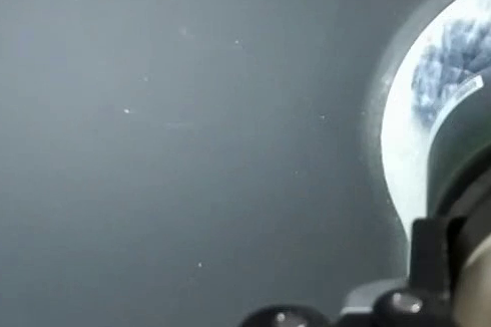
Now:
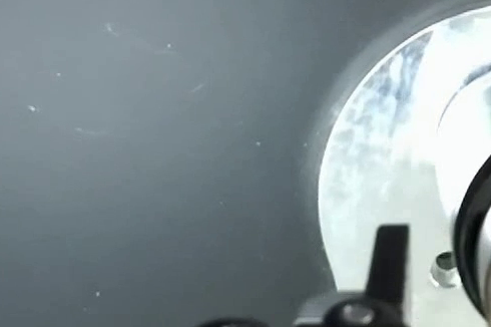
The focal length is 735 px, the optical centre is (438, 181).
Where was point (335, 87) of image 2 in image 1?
[383, 59]
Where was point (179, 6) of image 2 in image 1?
[241, 5]
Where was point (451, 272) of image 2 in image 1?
out of view
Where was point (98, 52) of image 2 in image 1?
[176, 55]
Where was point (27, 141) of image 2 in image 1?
[125, 140]
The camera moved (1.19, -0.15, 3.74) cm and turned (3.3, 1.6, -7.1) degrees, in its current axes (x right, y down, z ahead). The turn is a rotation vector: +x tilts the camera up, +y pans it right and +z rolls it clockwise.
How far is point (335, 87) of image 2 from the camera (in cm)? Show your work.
Same point in image 1: (383, 59)
Lens distortion: small
Corrected for the turn = (383, 59) rotated by (-3.3, -1.6, 7.1) degrees = (376, 95)
Shift in x = 376 - 335 = 41 px
Pixels from centre = 376 - 438 = -62 px
Depth = (focal length * move right - pixels from centre * move ahead) / shift = (735 * 1.19 - (-62) * 3.74) / 41 = (874.65 - (-231.88)) / 41 = 1106.53 / 41 = 27.0 cm
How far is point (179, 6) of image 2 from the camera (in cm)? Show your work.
Same point in image 1: (241, 5)
Lens distortion: small
Corrected for the turn = (241, 5) rotated by (-3.3, -1.6, 7.1) degrees = (242, 24)
Shift in x = 242 - 179 = 63 px
Pixels from centre = 242 - 438 = -196 px
Depth = (focal length * move right - pixels from centre * move ahead) / shift = (735 * 1.19 - (-196) * 3.74) / 63 = (874.65 - (-733.04)) / 63 = 1607.69 / 63 = 25.5 cm
